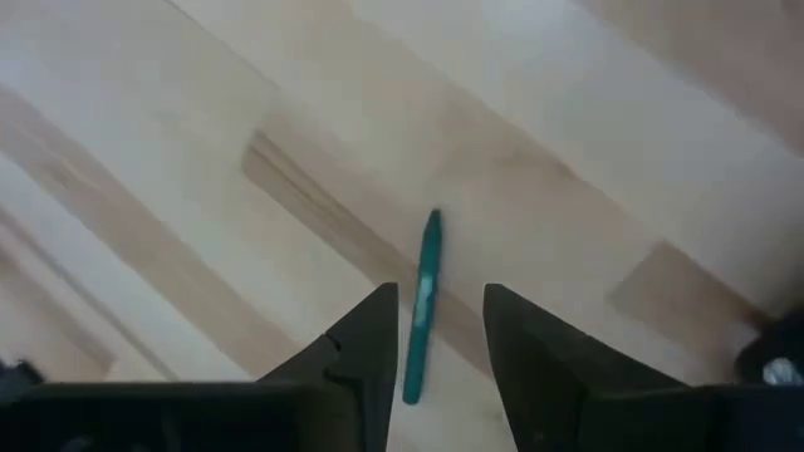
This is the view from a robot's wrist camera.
Q: pointing at the green pen at (421, 301): required horizontal and vertical move
Give it in millimetres. No need to be exact.
A: Left by 3 mm, then down by 33 mm
Q: how much further forward from the gripper tips to the green pen at (421, 301)
Give it in millimetres. No need to be exact.
A: Roughly 56 mm
